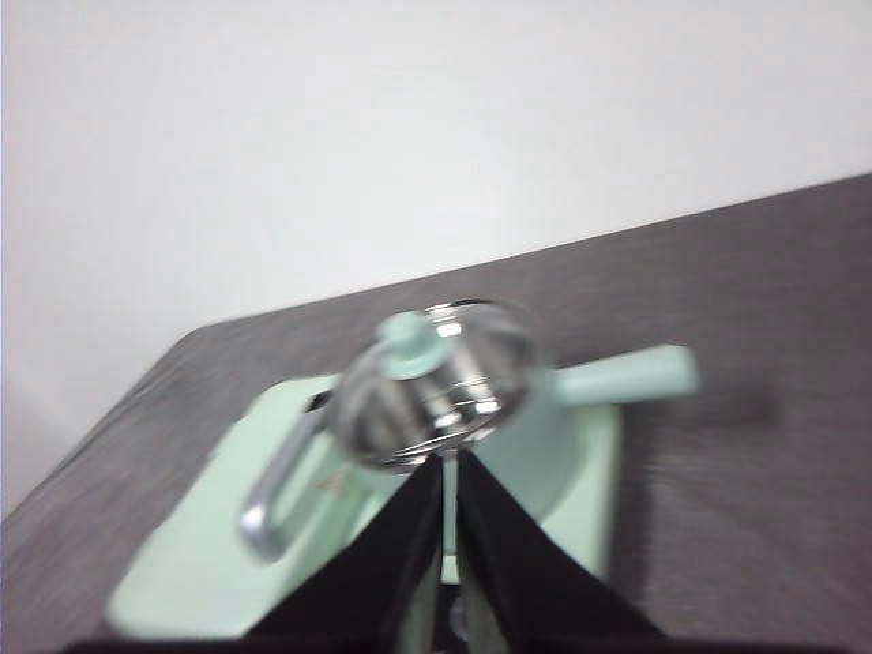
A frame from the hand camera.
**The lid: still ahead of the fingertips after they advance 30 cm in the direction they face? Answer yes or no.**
no

